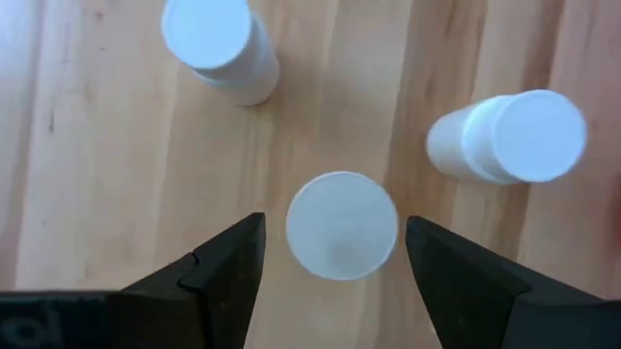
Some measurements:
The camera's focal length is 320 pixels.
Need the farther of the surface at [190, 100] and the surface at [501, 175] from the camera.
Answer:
surface at [190, 100]
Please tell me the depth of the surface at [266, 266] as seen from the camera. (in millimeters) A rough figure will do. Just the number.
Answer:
194
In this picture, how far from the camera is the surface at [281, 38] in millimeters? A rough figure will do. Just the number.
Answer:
188
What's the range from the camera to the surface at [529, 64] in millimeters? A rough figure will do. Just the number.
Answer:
185
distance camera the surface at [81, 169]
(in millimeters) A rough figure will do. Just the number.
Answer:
195
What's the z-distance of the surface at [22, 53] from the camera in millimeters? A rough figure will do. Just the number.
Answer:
193
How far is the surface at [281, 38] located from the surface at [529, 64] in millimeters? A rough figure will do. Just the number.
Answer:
148
